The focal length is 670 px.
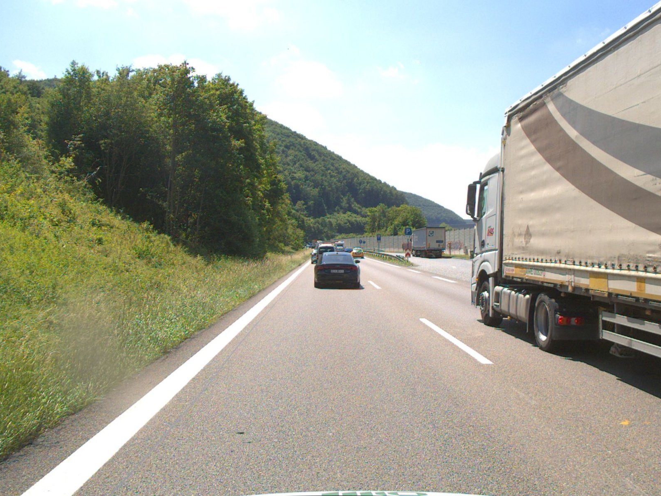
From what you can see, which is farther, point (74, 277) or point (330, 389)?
point (74, 277)

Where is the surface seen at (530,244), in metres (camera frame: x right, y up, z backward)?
(3.37, 0.06, -11.22)

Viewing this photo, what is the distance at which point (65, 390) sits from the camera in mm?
6356

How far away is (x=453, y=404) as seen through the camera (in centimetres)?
645

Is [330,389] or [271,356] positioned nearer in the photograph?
[330,389]

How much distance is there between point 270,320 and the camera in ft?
48.0

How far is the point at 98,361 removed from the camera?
7262 millimetres

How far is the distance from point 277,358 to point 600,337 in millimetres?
4623

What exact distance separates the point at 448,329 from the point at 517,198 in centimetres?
289

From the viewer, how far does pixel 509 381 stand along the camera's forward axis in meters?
7.86

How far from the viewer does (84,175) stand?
47.9 m

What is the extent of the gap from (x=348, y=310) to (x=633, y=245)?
10073 mm

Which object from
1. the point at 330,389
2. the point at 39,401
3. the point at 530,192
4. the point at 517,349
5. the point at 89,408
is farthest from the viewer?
the point at 530,192

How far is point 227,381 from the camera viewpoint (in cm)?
777

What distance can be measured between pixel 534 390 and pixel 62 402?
4881 mm

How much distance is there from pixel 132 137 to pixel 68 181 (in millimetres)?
8957

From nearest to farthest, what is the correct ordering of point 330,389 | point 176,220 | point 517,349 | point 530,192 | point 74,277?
point 330,389, point 517,349, point 530,192, point 74,277, point 176,220

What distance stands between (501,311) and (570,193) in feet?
13.6

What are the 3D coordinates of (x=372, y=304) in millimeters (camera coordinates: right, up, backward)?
(1210, -1541, -19204)

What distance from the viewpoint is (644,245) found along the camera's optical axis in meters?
7.29

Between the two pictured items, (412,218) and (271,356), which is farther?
(412,218)

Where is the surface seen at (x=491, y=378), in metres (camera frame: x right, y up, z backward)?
(1.95, -1.51, -8.07)

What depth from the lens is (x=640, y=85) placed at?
24.7ft
